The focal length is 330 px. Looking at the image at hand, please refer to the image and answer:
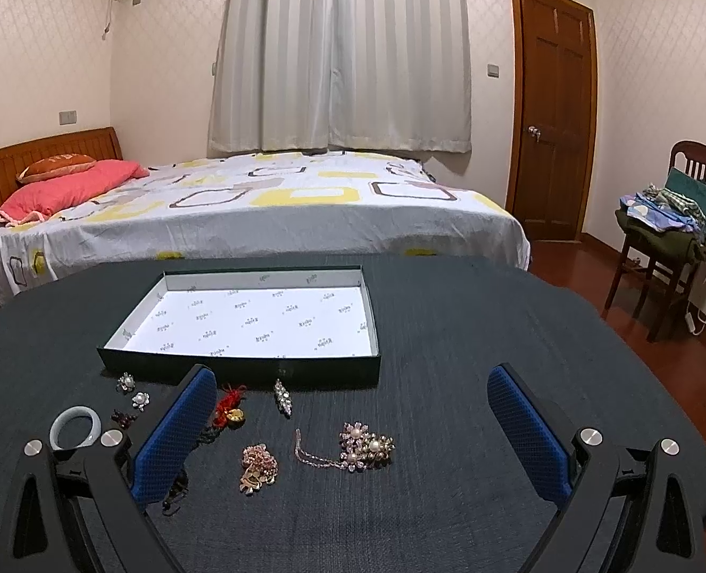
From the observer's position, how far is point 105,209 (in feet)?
2.694

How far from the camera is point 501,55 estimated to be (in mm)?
1647

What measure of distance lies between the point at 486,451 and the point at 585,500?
23.3cm

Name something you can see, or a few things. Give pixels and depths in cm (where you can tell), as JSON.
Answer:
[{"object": "pale jade bangle", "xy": [76, 426]}, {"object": "chair", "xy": [671, 237]}, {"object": "door", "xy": [554, 114], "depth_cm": 180.6}, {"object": "empty shallow box", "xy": [245, 361], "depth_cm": 30.2}, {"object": "silver clip", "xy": [282, 397], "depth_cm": 29.5}, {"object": "pearl flower necklace", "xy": [366, 445]}]

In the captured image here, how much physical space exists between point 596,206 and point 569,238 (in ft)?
1.232

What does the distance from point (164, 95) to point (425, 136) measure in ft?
5.917

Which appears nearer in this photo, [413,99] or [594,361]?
[594,361]

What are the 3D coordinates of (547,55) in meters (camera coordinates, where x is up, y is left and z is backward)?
(1.645, -1.400, -1.596)

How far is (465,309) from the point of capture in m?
0.457

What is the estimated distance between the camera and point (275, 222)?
68.5 cm

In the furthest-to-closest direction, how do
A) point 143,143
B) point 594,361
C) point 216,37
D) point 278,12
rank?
point 143,143 → point 216,37 → point 278,12 → point 594,361

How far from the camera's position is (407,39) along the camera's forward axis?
156.7 cm

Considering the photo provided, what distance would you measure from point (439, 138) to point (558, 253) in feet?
3.975

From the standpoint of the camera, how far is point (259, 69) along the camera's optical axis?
1650mm

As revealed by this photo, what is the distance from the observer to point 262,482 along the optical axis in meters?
0.218

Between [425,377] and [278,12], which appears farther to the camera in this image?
[278,12]

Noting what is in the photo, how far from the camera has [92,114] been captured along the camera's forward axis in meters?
1.507

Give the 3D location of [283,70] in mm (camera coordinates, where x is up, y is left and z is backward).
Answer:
(1296, 418, -1637)
